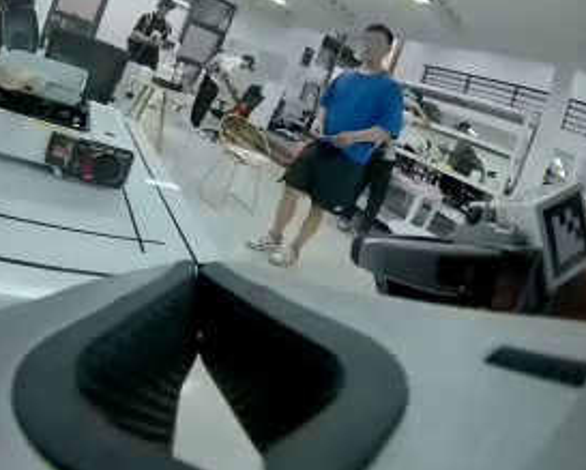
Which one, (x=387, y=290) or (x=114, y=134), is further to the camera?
(x=114, y=134)

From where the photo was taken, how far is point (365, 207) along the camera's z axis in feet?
11.472

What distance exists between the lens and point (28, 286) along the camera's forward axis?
25.9cm

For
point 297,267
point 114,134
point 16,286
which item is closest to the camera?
point 16,286

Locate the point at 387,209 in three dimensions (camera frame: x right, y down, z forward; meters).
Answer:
(1.060, -0.256, 3.817)

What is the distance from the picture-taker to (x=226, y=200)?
115.40 inches

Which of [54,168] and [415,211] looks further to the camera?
[415,211]

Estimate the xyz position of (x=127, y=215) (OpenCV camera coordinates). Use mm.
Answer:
(-241, -17, 449)

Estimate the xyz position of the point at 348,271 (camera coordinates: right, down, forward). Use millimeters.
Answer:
(456, 304, 2877)

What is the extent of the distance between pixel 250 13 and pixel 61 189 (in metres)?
4.735

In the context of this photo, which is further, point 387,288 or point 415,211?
point 415,211

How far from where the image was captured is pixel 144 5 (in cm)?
339.8

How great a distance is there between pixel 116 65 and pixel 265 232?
1.762 metres

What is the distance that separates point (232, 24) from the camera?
3953mm

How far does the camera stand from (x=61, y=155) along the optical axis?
39.4 cm

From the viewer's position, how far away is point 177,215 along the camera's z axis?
1.745 feet

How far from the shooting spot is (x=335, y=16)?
4.145 metres

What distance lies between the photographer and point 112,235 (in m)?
0.395

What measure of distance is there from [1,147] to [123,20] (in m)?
4.579

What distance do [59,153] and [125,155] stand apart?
105mm

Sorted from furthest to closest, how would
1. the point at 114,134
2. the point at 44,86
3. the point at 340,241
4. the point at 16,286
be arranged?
the point at 340,241 → the point at 114,134 → the point at 44,86 → the point at 16,286

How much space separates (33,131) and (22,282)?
0.249m

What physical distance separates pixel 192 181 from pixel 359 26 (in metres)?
3.677
